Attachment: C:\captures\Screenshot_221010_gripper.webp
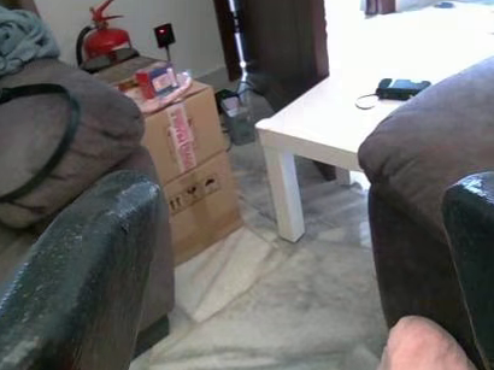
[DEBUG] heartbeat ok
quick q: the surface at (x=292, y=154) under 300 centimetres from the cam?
yes
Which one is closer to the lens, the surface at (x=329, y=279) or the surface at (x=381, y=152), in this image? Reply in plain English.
That would be the surface at (x=381, y=152).
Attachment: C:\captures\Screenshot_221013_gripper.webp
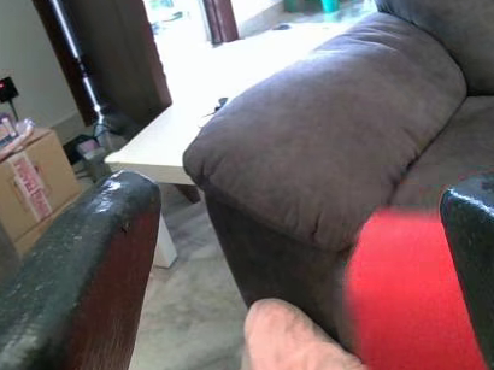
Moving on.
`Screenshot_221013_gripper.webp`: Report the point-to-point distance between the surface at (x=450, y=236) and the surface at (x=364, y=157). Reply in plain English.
About 53.6 centimetres apart.
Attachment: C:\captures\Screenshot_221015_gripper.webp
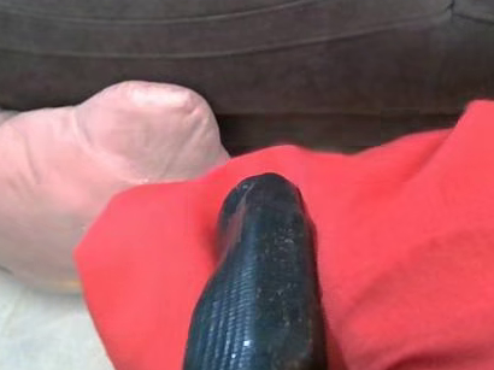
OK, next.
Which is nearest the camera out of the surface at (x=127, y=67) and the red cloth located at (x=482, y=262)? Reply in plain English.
Looks like the red cloth located at (x=482, y=262).
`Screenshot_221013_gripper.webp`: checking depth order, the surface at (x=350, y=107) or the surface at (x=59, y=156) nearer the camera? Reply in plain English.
The surface at (x=350, y=107) is in front.
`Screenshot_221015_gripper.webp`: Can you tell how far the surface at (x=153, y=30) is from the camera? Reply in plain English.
About 42.5 centimetres from the camera.
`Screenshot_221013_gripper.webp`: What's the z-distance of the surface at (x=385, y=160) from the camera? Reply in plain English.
63.9 centimetres, roughly.
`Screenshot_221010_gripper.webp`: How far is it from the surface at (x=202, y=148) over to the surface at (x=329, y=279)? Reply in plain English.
It's about 42.7 centimetres.
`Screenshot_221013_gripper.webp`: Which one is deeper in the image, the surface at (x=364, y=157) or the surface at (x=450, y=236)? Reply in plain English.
That would be the surface at (x=364, y=157).
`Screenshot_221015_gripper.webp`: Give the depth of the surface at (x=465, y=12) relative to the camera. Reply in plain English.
The depth is 38.5 centimetres.
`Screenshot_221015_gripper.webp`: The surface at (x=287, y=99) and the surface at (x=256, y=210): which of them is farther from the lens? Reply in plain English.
My answer is the surface at (x=287, y=99).
